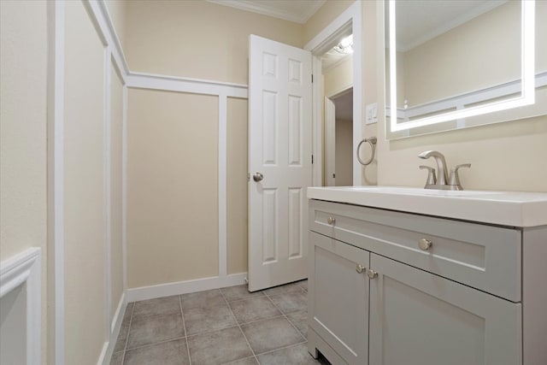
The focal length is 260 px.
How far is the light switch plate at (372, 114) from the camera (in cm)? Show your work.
Endpoints: (371, 103), (371, 124)
True size: about 13.1 cm
Size in the image = 124 - 103 = 21 px
Depth = focal length * true size / size in the image = 260 * 13.1 / 21 = 162.2 cm
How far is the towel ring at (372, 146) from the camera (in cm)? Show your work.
Endpoints: (368, 137), (363, 166)
True size: about 17.6 cm
Size in the image = sqrt((368 - 363)^2 + (166 - 137)^2) = 29 px
Depth = focal length * true size / size in the image = 260 * 17.6 / 29 = 157.8 cm
